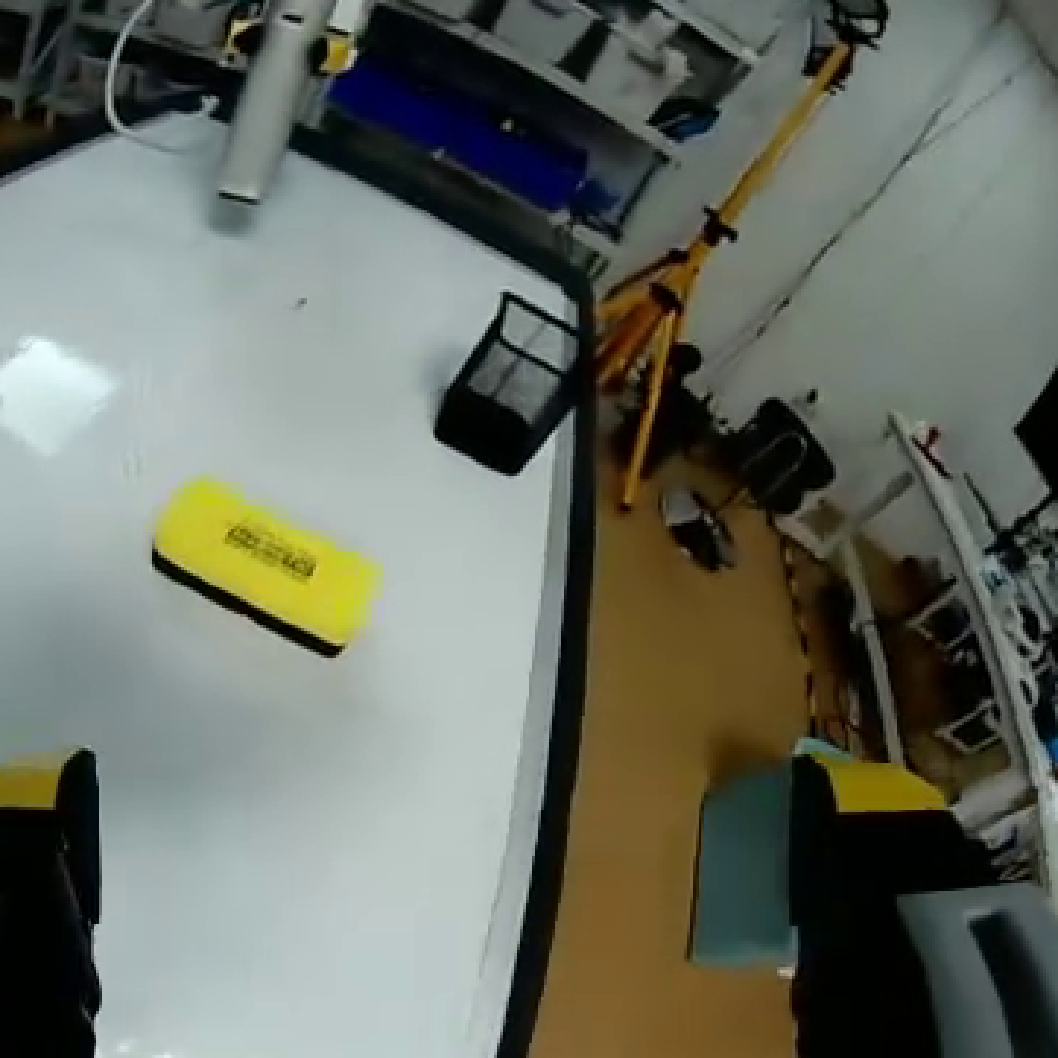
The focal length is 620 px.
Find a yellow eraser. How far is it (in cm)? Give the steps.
Position in the image: (238, 553)
Edge pixels: (240, 613), (286, 521)
Span in pixels = sqrt((286 - 240)^2 + (613 - 521)^2) = 103 px
True span ≈ 5.2 cm
Depth = focal length * true span / span in pixels = 620 * 5.2 / 103 = 31.3 cm
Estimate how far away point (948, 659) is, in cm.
268.8
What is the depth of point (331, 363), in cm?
44.8
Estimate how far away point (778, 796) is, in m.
1.073
